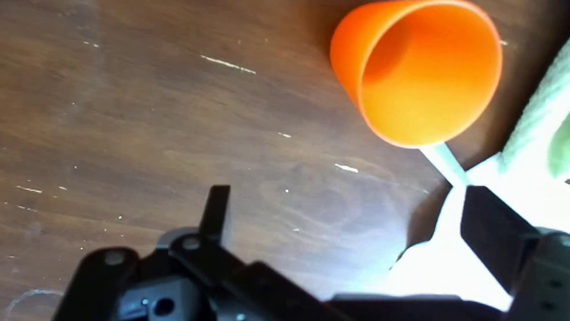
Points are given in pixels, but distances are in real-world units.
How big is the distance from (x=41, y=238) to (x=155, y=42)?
168 millimetres

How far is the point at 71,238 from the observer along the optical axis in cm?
31.0

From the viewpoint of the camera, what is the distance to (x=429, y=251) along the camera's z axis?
38.4cm

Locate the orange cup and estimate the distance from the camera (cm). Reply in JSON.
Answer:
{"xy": [430, 73], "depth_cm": 27.7}

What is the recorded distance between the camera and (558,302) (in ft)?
0.290

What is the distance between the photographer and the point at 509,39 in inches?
12.25

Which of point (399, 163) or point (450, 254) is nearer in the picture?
point (399, 163)

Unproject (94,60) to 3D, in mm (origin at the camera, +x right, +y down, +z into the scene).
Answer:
(-118, -62, 260)

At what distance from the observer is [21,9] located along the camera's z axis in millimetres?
239

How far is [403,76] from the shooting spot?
0.290 meters

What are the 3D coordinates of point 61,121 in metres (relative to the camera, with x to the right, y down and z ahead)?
(-0.145, -0.026, 0.271)

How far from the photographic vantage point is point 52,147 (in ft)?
0.912

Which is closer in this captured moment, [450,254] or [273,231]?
[273,231]

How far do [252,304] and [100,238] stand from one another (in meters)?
0.266

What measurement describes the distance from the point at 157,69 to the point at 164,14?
34 millimetres

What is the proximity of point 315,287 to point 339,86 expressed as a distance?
0.181m

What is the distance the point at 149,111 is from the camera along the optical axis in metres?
0.281

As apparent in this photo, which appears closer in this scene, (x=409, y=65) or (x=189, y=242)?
(x=189, y=242)
